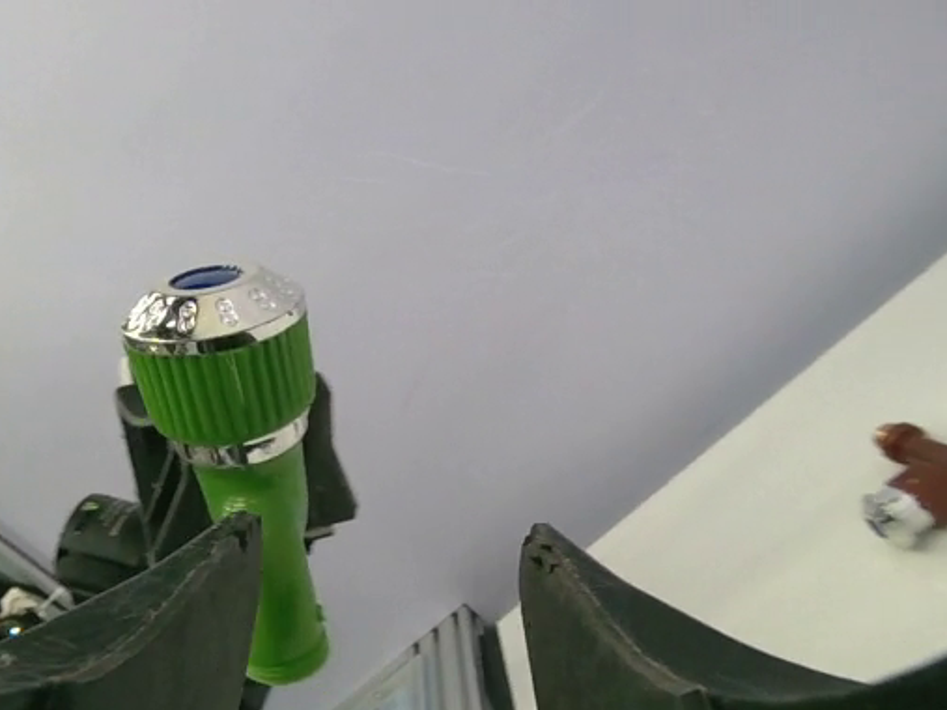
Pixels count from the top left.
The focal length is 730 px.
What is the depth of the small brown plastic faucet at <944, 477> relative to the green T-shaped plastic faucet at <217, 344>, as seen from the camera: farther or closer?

Farther

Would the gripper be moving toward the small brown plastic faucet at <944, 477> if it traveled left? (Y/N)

N

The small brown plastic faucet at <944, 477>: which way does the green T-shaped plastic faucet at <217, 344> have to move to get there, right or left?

Right

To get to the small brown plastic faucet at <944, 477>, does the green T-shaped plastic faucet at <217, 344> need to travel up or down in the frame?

Down

